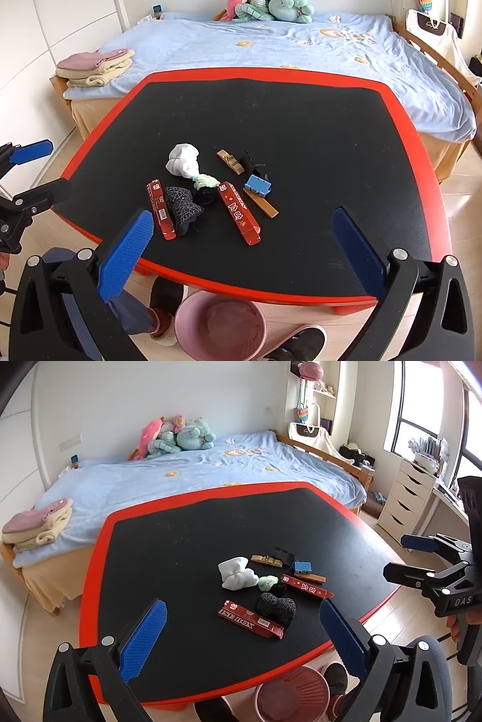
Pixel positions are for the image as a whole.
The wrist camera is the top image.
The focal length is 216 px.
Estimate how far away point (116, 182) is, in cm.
32.6
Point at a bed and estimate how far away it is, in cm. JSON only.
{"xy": [276, 38], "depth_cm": 92.7}
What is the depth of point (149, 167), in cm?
34.3
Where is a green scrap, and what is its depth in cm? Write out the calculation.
Location: (206, 181)
Opposite edges: (194, 183), (216, 179)
Span in the image = √((216 - 194)² + (183 - 179)²) = 22 px
True span ≈ 3.1 cm
Distance from the camera = focal length × true span / span in the image = 216 × 3.1 / 22 = 30.4 cm
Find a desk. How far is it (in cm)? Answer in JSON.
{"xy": [311, 132], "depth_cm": 36.2}
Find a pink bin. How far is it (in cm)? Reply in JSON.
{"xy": [220, 328], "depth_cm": 46.9}
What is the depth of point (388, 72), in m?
0.655
